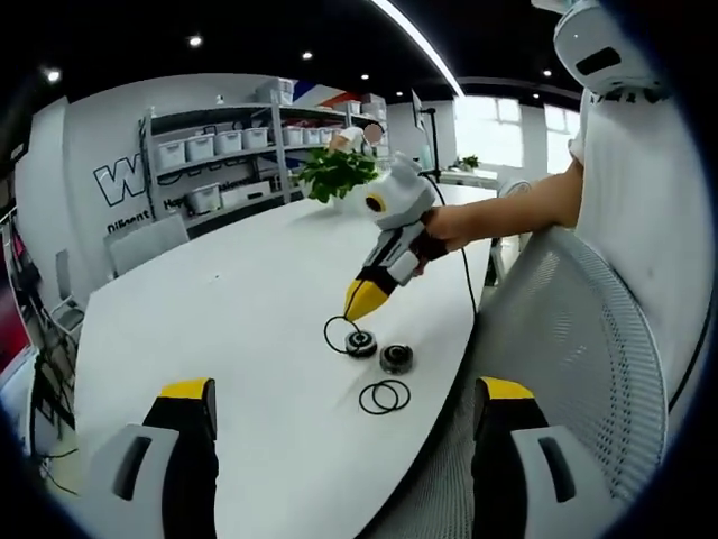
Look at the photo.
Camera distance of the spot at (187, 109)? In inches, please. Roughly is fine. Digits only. 53
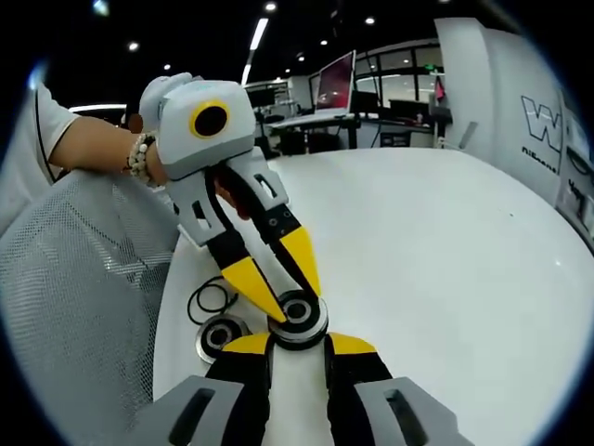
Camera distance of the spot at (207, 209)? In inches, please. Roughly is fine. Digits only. 5
